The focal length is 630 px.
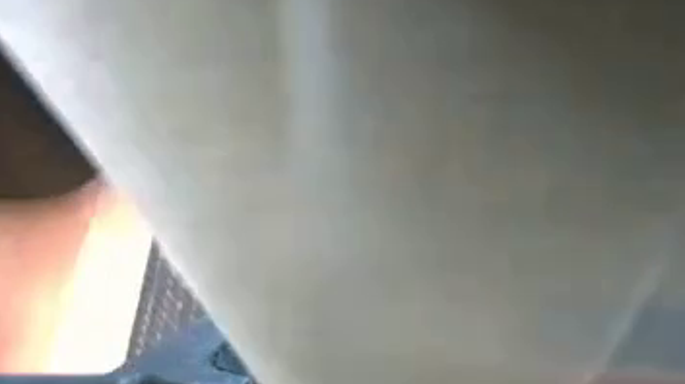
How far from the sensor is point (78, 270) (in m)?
0.330

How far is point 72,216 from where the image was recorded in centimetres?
33.9

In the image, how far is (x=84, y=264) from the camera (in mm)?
330

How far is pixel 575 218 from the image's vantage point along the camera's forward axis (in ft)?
0.176

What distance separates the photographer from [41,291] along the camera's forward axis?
0.324 meters

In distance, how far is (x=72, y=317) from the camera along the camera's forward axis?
12.63 inches

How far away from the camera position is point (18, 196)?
31.8 cm

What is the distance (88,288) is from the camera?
327 mm

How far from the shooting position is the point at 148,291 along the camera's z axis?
328mm
